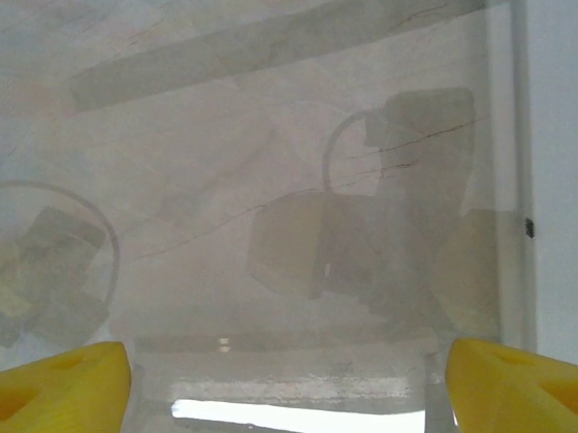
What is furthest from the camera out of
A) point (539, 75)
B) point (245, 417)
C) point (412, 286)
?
point (245, 417)

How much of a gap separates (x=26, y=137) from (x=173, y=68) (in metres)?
0.074

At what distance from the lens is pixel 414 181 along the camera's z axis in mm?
132

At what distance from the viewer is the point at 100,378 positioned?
3.17 inches

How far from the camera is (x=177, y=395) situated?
172 millimetres

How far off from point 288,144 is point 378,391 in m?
0.095

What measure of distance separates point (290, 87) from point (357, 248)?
60 millimetres

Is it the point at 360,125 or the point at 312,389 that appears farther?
the point at 312,389

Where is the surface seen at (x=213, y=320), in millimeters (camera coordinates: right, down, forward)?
(-30, 41, 160)

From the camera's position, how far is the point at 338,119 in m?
0.134

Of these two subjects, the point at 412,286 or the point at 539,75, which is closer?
the point at 539,75

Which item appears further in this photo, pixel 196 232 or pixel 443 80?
pixel 196 232

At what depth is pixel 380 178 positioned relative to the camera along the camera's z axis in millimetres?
135

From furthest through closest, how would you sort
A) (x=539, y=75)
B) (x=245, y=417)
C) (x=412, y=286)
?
(x=245, y=417)
(x=412, y=286)
(x=539, y=75)

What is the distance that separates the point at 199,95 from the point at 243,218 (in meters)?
0.047

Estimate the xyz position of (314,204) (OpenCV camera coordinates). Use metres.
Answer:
(0.009, -0.004, 0.141)

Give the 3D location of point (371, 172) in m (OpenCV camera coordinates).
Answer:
(0.027, -0.015, 0.135)

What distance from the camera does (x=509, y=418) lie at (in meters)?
0.071

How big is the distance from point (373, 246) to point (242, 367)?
0.072 metres

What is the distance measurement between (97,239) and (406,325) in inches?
4.94

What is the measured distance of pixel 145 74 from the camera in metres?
0.147

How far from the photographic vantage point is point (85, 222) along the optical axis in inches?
6.53

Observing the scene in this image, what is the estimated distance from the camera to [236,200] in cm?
14.8
